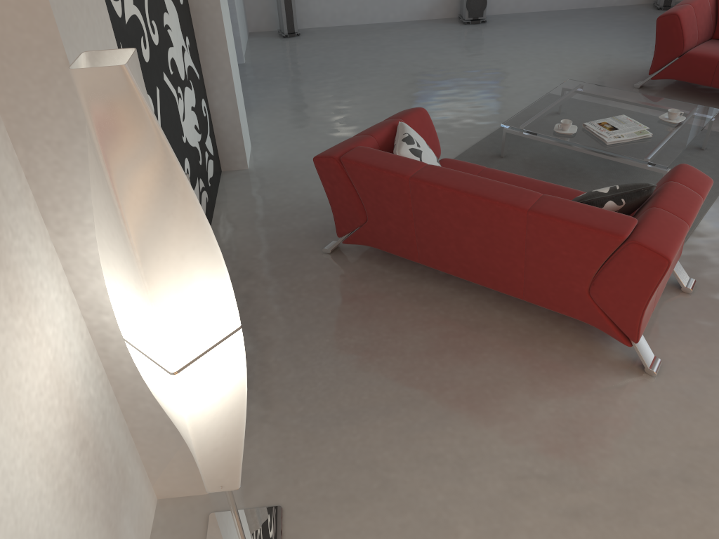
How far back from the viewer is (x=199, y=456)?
181 cm

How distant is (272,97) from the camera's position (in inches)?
231

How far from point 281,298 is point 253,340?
347mm

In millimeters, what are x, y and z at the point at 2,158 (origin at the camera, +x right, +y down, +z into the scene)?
(-860, -266, 1500)

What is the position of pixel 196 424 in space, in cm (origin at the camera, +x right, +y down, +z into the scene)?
(-44, 42, 169)

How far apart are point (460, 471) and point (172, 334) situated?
1.47 m

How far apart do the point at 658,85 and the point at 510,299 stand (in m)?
3.53

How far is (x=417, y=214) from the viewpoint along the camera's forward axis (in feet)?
10.2

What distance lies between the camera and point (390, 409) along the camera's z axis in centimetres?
277

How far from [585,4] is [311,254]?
19.9ft

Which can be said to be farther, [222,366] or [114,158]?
[222,366]

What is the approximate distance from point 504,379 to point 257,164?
272 centimetres

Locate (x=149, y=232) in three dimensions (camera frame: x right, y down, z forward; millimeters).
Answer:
(-457, -80, 1359)

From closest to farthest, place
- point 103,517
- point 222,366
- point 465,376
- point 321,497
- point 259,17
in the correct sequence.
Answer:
point 222,366
point 103,517
point 321,497
point 465,376
point 259,17

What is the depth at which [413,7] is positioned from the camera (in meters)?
7.67

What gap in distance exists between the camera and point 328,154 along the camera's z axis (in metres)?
3.21

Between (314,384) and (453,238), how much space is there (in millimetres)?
974

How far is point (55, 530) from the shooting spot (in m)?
1.60

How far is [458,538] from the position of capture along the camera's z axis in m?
2.27

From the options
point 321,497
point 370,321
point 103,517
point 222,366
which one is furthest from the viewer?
point 370,321

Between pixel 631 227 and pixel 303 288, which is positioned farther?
pixel 303 288

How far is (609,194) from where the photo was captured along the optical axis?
9.23 ft

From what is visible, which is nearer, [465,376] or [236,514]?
[236,514]
